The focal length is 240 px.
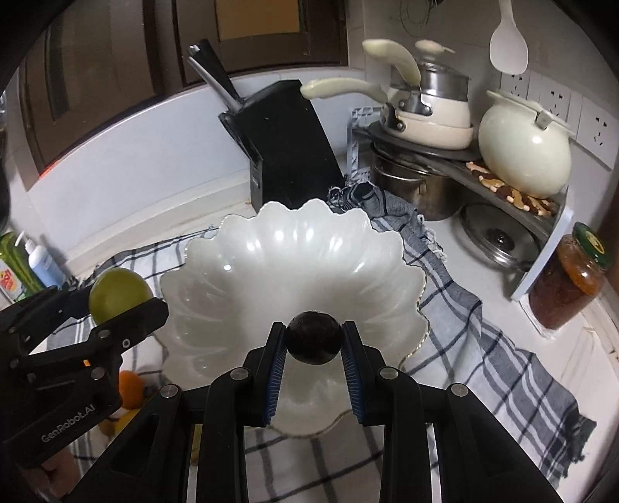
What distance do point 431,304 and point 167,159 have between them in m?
0.494

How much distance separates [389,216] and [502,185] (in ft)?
0.639

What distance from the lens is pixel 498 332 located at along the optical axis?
220 mm

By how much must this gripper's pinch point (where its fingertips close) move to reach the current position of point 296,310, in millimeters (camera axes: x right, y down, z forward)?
(-21, 17, 152)

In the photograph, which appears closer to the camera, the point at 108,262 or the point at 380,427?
the point at 380,427

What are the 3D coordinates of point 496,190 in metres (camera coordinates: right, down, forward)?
(0.236, -0.097, 0.229)

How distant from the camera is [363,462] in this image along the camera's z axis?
16.2 centimetres

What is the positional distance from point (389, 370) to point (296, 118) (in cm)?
34.1

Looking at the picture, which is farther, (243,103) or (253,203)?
(253,203)

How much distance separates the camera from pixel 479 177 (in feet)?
0.821

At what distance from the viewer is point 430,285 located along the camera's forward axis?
287 millimetres

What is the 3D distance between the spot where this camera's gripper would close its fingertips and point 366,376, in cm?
5.7

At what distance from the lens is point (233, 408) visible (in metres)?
0.057

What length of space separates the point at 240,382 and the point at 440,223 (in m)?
0.431

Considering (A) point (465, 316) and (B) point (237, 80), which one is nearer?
(A) point (465, 316)

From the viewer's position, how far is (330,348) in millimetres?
109

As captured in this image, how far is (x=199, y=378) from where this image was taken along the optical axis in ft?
0.607

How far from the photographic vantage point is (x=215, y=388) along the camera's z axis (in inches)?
2.53

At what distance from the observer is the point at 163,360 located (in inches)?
9.45

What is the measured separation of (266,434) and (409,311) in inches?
7.33

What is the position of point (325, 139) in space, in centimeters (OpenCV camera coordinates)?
(1.9, -20.1, 34.4)

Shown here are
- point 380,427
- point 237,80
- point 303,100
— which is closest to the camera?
point 380,427

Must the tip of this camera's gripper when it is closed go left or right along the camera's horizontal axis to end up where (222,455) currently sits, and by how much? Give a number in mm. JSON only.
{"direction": "left", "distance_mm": 23}

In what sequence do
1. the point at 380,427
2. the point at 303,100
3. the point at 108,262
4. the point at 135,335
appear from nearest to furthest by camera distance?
the point at 135,335
the point at 380,427
the point at 303,100
the point at 108,262

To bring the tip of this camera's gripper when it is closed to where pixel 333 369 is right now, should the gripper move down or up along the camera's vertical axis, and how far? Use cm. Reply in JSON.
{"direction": "down", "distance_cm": 6.7}

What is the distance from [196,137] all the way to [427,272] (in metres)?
0.447

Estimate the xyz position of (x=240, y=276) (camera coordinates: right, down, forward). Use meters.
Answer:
(-0.099, 0.014, 0.315)
